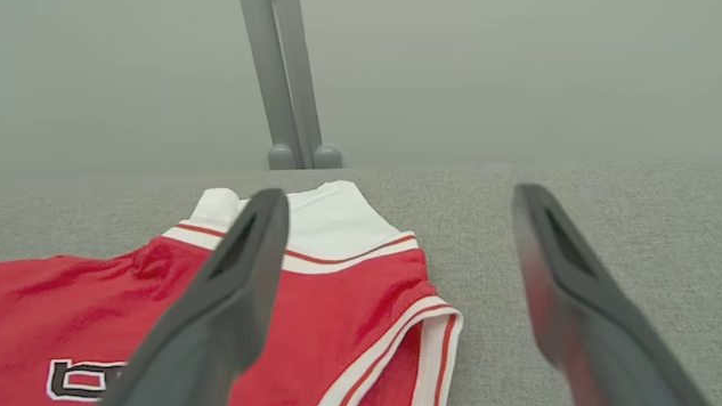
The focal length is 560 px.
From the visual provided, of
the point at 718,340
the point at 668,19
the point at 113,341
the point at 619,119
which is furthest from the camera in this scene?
the point at 619,119

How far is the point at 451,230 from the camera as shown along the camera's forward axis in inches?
14.82

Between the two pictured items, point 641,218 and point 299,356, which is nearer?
point 299,356

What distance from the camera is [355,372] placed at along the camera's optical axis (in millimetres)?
270

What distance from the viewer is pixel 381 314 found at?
0.301 metres

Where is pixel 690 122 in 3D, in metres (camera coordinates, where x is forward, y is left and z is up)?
(0.706, -0.428, 0.103)

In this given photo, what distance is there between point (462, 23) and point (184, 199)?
408mm

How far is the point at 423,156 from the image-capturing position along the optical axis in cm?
79.0

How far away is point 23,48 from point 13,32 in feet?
0.080

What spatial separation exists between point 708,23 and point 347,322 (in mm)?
605

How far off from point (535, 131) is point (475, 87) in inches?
4.09

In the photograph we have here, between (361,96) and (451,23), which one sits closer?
(451,23)

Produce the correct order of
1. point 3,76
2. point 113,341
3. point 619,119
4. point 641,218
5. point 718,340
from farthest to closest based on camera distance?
point 3,76
point 619,119
point 641,218
point 113,341
point 718,340

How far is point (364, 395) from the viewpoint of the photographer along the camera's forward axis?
0.877 feet

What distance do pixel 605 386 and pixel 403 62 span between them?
2.224 feet

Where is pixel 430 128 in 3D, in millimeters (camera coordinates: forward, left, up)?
(763, -97, 102)

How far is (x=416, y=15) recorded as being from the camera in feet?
2.232

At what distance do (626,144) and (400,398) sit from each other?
23.69 inches

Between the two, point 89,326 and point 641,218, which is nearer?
point 89,326

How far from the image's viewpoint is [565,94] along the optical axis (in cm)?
70.7

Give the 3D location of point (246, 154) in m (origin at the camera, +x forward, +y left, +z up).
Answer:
(0.843, 0.167, 0.072)

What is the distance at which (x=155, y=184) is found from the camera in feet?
1.610

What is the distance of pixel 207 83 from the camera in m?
0.786
